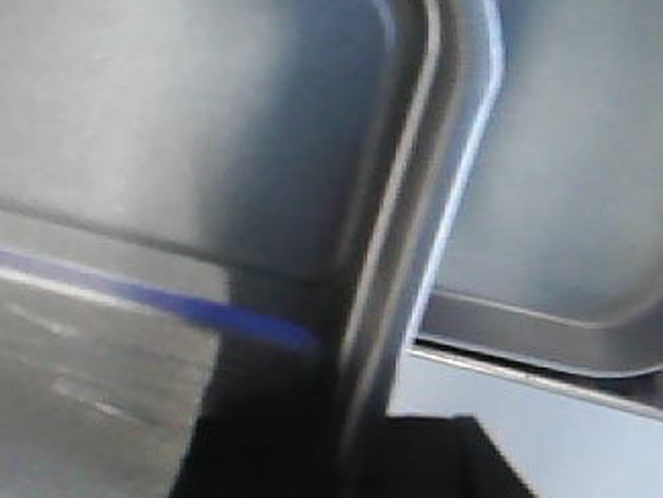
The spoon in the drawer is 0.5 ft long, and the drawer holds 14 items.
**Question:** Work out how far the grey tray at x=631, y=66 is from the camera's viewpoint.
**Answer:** 24.5 cm

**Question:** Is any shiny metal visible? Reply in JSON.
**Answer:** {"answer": true}

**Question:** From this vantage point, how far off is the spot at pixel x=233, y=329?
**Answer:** 12.7 cm

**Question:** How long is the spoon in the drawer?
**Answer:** The spoon in the drawer is 0.5 ft long.

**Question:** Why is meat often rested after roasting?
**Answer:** Resting lets the juices settle so the meat stays moist when it's cut.

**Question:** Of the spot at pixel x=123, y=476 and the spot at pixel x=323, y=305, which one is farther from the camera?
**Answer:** The spot at pixel x=123, y=476

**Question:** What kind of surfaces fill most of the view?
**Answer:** Smooth grey metal surfaces

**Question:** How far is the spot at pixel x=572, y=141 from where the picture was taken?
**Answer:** 24.8 cm

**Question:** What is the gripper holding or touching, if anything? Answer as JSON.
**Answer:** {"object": "rim of a metal tray or basin"}

